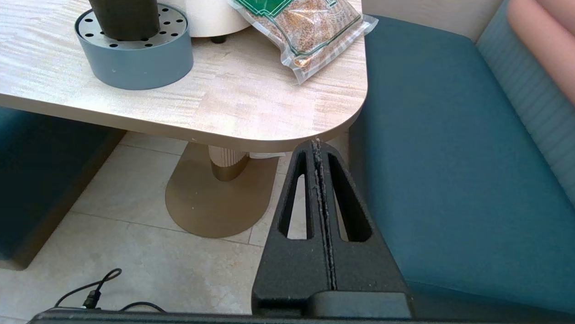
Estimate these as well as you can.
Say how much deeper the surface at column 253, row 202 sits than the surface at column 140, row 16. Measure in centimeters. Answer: 78.9 centimeters
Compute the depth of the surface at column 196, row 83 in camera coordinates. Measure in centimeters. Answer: 36.1 centimeters
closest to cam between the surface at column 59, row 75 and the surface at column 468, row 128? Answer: The surface at column 59, row 75
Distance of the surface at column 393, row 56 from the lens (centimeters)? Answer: 106.4 centimeters
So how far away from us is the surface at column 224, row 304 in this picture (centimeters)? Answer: 86.8 centimeters
